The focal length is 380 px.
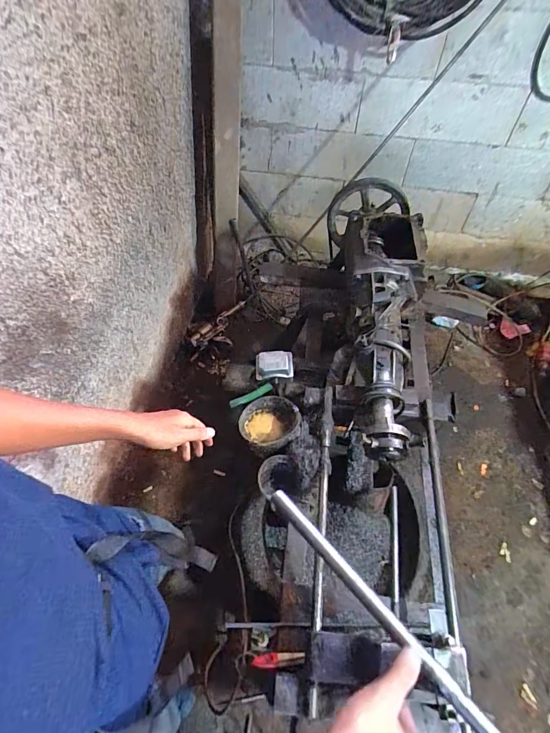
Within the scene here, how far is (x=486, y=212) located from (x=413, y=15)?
853mm

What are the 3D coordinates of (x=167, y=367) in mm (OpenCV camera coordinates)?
(-474, 4, 1667)

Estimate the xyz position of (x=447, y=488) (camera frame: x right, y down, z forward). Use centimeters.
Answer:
(62.6, 44.3, 137.1)

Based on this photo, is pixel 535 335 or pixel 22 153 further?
pixel 535 335

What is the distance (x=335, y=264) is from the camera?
113.5cm

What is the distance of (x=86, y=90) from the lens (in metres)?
0.877

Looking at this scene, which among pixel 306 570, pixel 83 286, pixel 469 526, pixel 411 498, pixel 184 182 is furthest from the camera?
pixel 184 182

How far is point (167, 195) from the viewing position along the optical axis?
1.367 m

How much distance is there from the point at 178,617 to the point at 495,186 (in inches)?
77.49

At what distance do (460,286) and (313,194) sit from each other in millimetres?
833

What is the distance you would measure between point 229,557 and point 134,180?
47.58 inches

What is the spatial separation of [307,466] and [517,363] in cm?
142.2

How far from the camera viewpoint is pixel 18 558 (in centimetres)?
25.0

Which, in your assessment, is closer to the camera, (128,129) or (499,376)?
(128,129)

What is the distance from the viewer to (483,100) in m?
1.333

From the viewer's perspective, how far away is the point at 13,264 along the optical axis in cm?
76.9

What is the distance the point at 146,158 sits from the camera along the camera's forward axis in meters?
1.184

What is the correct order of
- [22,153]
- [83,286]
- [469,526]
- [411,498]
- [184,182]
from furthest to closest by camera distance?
[184,182], [469,526], [411,498], [83,286], [22,153]

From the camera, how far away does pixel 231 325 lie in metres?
1.841

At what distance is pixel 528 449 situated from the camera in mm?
1465

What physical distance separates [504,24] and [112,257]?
4.451ft

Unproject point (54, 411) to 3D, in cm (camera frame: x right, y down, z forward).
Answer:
(-26.8, 5.4, 46.0)

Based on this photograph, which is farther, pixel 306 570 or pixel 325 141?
pixel 325 141
